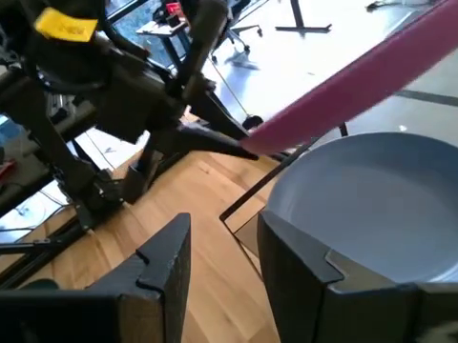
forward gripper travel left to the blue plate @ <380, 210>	18.5 centimetres
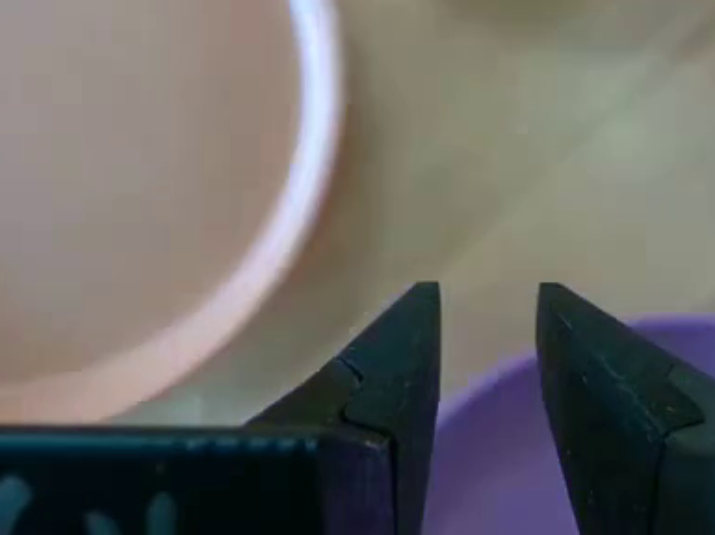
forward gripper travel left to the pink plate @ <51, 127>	6.4 centimetres
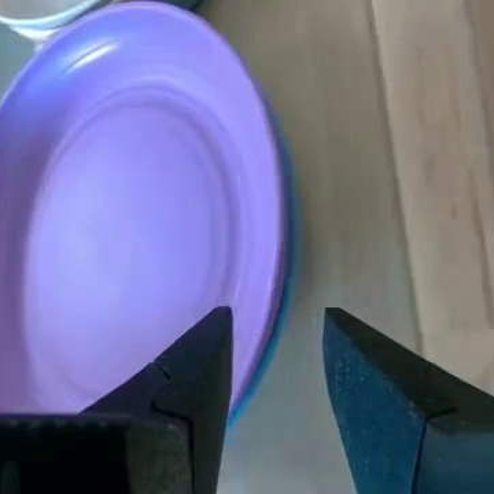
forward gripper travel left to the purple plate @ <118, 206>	8.2 centimetres
